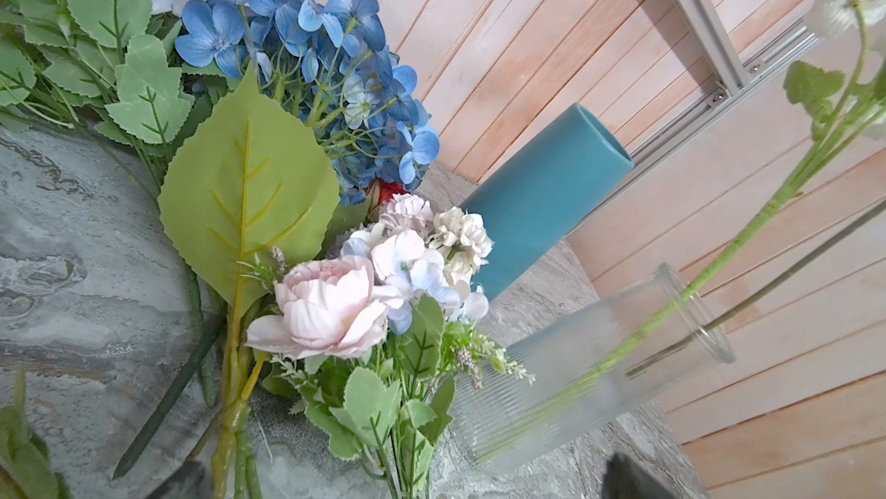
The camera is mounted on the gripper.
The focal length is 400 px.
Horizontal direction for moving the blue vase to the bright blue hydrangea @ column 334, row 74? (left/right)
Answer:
left
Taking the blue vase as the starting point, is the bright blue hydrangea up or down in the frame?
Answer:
up
